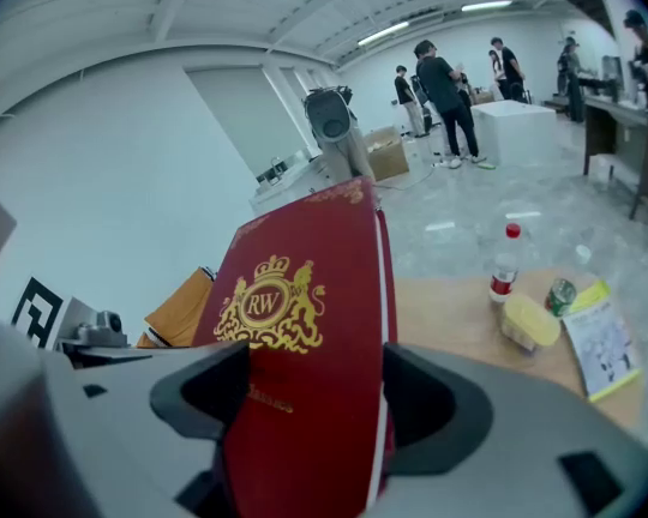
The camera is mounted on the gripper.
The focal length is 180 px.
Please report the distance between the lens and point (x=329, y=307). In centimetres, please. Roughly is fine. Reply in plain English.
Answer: The range from the camera to point (x=329, y=307) is 9 centimetres.
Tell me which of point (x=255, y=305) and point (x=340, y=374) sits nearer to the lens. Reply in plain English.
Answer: In the depth comparison of point (x=255, y=305) and point (x=340, y=374), the closer one is point (x=340, y=374).
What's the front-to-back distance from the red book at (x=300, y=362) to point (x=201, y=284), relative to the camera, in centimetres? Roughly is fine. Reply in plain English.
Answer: The depth gap between the red book at (x=300, y=362) and the farther point (x=201, y=284) is 106 centimetres.
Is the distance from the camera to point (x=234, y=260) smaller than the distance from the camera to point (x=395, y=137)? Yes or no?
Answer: Yes.
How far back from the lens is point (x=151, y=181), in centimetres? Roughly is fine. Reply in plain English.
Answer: The distance from the camera to point (x=151, y=181) is 97 centimetres.
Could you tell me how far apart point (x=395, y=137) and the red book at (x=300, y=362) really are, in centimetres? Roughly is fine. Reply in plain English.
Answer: The estimated distance from the red book at (x=300, y=362) to point (x=395, y=137) is 305 centimetres.
